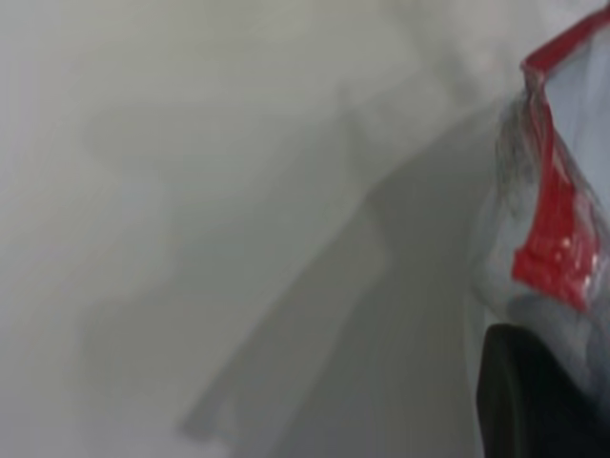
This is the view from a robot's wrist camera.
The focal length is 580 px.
The point at (51, 413) has a depth from the camera of 200 mm.
From the camera, the point at (132, 179) is more distant than the point at (0, 331) by 40 mm.
Measured from the camera, the point at (429, 425) is 236 mm away.
The point at (132, 340) lies at roughly 215 mm from the camera.
From the viewpoint of this photo, the point at (29, 414) is 198 mm away.
